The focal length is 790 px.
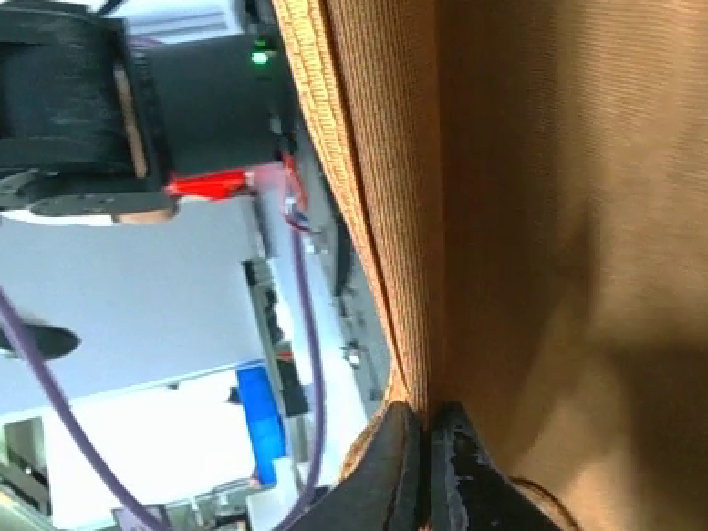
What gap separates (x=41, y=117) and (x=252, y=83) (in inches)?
3.60

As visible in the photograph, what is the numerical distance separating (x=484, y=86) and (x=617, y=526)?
8.7 centimetres

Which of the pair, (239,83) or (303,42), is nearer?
(303,42)

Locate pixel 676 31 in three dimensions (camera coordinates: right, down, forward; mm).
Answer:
(39, -28, 94)

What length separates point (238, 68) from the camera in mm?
374

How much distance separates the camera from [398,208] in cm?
12.9

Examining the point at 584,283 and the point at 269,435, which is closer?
the point at 584,283

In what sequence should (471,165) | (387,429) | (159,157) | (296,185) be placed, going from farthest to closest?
1. (296,185)
2. (159,157)
3. (471,165)
4. (387,429)

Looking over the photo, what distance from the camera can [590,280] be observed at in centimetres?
13.2

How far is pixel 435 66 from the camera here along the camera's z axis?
0.432ft

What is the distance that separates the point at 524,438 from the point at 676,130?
9.2 centimetres

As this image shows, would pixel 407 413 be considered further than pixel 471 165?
No

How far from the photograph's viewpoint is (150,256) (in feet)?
7.801

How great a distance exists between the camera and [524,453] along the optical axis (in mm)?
175

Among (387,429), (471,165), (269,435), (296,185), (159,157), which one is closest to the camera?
(387,429)

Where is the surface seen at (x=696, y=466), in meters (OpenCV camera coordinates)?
(0.051, 0.030, 0.111)

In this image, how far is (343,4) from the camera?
0.122m

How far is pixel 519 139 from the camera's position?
14.4 cm

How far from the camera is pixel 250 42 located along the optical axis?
38.0 cm

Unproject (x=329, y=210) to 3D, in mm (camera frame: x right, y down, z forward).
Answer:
(-10, -25, 367)

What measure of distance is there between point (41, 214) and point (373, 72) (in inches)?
11.44

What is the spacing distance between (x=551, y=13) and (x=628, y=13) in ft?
0.073
